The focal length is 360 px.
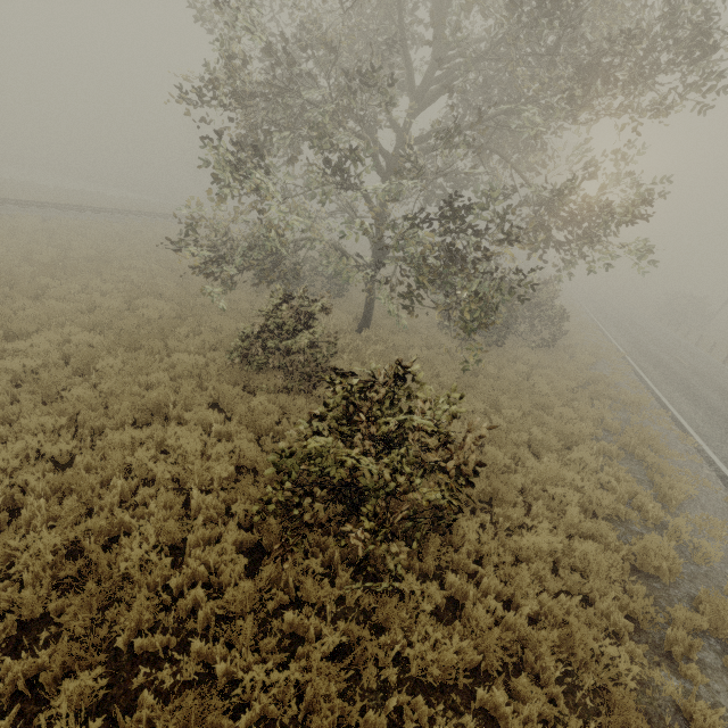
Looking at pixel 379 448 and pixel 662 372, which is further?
pixel 662 372

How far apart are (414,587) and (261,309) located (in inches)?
292

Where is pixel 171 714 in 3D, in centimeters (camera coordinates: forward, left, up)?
(348, 185, -336)

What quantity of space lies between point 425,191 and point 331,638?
1675cm

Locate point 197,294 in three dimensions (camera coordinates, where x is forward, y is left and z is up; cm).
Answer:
(1569, 718, 301)

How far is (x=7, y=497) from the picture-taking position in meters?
5.41

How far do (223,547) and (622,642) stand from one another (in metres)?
6.07

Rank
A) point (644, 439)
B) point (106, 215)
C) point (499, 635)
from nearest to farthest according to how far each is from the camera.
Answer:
point (499, 635) < point (644, 439) < point (106, 215)

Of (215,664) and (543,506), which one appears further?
(543,506)

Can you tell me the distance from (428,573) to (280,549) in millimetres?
2583

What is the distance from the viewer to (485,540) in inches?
240

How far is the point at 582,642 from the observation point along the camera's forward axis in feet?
16.1

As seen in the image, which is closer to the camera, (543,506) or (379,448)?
(379,448)

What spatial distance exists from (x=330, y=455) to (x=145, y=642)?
2929mm

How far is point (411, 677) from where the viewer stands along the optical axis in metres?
4.52

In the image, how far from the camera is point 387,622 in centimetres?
493

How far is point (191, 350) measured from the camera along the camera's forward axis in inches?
418

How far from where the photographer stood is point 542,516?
23.6ft

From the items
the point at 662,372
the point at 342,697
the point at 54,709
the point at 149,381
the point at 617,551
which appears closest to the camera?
the point at 54,709

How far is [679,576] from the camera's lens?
6707 millimetres

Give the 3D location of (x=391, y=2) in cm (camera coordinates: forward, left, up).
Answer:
(1215, -93, 1205)

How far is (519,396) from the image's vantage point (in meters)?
11.8
